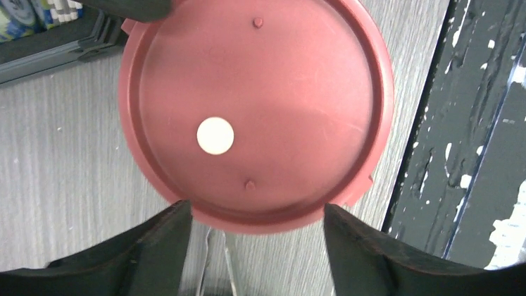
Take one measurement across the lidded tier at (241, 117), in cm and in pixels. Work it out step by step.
True size ≈ 14.4 cm
Opposite edges: (120, 117), (391, 117)
Apparent size = 391 - 120 = 271 px
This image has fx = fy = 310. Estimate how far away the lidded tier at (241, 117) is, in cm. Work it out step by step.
Distance = focal length · true size / apparent size = 310 · 14.4 / 271 = 16.5 cm
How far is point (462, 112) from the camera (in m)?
0.26
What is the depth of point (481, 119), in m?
0.26
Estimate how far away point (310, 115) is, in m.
0.17
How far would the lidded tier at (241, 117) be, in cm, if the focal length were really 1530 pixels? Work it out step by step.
Distance = focal length · true size / apparent size = 1530 · 14.4 / 271 = 81.3 cm
